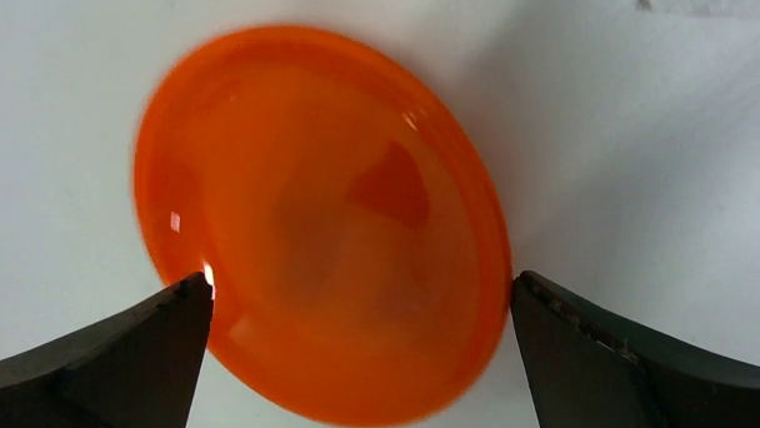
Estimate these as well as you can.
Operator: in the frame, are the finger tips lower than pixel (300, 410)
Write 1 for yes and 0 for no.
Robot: 0
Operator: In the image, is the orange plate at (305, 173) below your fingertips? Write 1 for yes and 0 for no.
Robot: 0
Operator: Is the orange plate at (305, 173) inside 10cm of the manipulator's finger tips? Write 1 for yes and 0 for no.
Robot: 1
